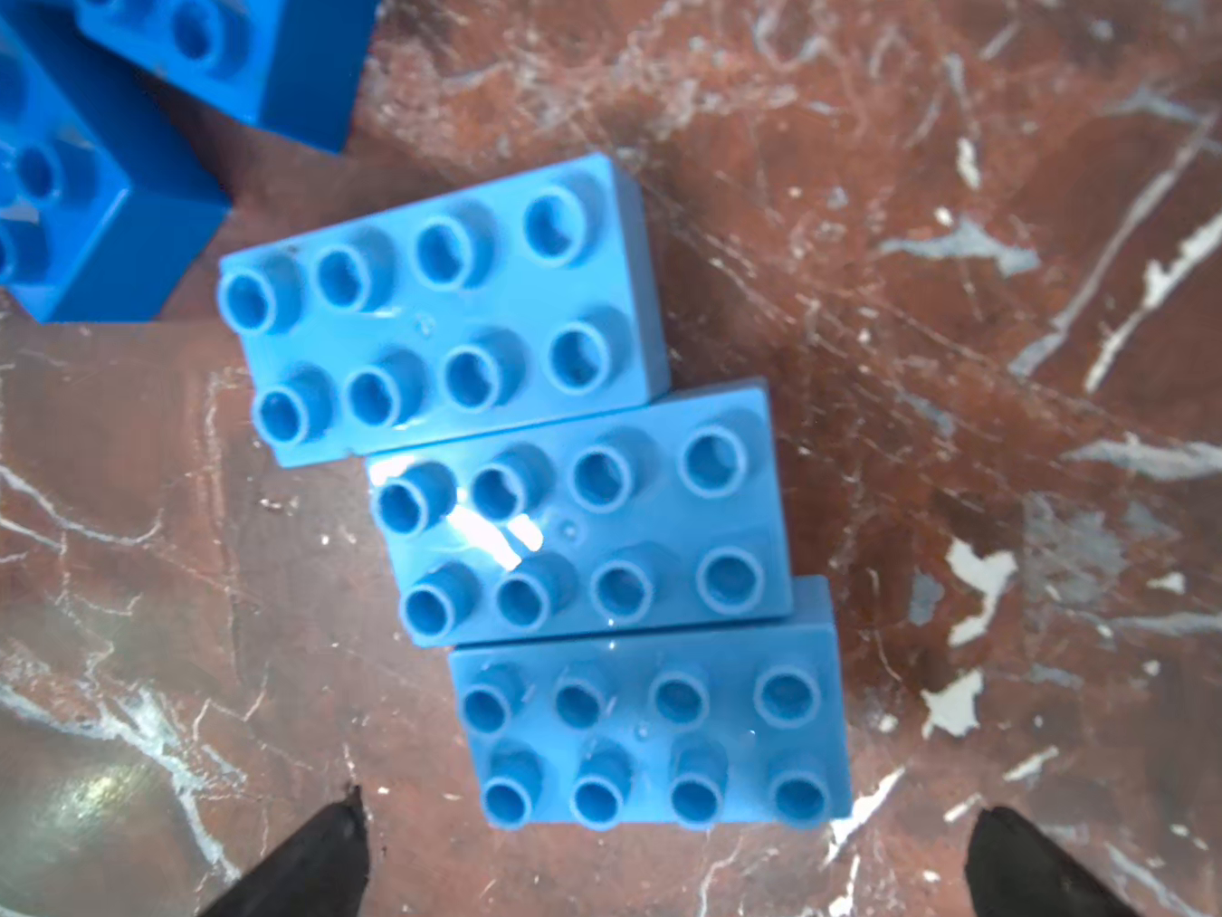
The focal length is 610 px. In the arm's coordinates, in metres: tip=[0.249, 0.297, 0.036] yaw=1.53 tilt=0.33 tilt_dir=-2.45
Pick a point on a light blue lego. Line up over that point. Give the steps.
Light blue lego: at (600, 522)
Spot straight below the gripper: (662, 797)
Gap right in the picture ≈ -0.009 m
Gap up in the picture ≈ 0.045 m
Picture right, in the arm's axes = (cos(yaw), sin(yaw)) = (cos(1.53), sin(1.53)) = (0.041, 0.999)
Picture up, in the arm's axes = (-sin(yaw), cos(yaw)) = (-0.999, 0.041)
Move = gap right × picture right + gap up × picture up = -0.009 × (0.041, 0.999) + 0.045 × (-0.999, 0.041) = (-0.045, -0.007) m
New position = tip + move = (0.249, 0.297) + (-0.045, -0.007) = (0.204, 0.290) m
Distance to move = √((-0.045)² + (-0.007)²) = 0.046 m
Lined up before the move (within 0.02 m)? 0.046 ≥ 0.02, so no
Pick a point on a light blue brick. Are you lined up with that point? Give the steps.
Light blue brick: at (666, 726)
Spot straight below the gripper: (662, 797)
Gap right in the picture ≈ 0.001 m
Gap up in the picture ≈ 0.013 m
Picture right, in the arm's axes = (cos(yaw), sin(yaw)) = (cos(1.53), sin(1.53)) = (0.041, 0.999)
Picture up, in the arm's axes = (-sin(yaw), cos(yaw)) = (-0.999, 0.041)
Move = gap right × picture right + gap up × picture up = 0.001 × (0.041, 0.999) + 0.013 × (-0.999, 0.041) = (-0.013, 0.002) m
New position = tip + move = (0.249, 0.297) + (-0.013, 0.002) = (0.236, 0.299) m
Distance to move = √((-0.013)² + 0.002²) = 0.013 m
Lined up (within 0.02 m)? 0.013 < 0.02, so yes
